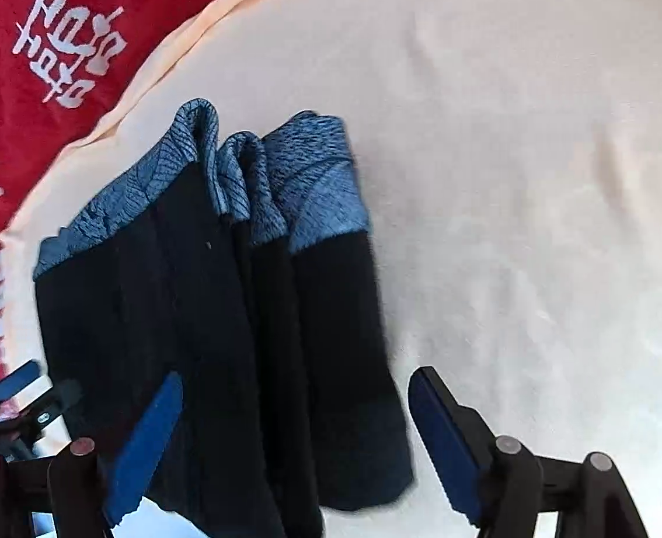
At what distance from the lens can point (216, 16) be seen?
26.1cm

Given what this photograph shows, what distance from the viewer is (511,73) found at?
0.16m

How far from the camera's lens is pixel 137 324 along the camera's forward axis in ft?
0.55

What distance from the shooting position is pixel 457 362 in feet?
0.56

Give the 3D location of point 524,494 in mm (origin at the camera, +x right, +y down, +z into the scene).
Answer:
(40, 44, 53)

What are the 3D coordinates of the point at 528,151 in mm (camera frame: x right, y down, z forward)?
(101, -59, 155)

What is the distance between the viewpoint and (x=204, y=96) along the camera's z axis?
276 mm

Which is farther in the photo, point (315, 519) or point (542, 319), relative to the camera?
point (542, 319)

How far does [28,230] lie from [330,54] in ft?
1.99

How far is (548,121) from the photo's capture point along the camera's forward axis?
14.9 cm

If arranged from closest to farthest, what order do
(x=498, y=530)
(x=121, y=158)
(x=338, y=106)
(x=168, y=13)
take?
(x=498, y=530)
(x=338, y=106)
(x=168, y=13)
(x=121, y=158)

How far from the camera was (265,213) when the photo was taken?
0.14m

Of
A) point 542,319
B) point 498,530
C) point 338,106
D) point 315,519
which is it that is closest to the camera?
point 498,530

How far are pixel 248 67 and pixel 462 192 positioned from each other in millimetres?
195

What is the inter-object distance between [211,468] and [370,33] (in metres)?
0.26

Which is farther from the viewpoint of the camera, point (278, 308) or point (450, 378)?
point (450, 378)

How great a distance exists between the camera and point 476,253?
166 millimetres

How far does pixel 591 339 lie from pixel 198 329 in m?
0.18

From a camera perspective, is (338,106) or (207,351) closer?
(207,351)

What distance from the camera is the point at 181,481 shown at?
14.1cm

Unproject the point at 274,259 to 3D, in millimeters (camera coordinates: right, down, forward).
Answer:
(-22, -4, 140)

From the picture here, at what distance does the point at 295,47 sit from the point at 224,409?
24.0cm
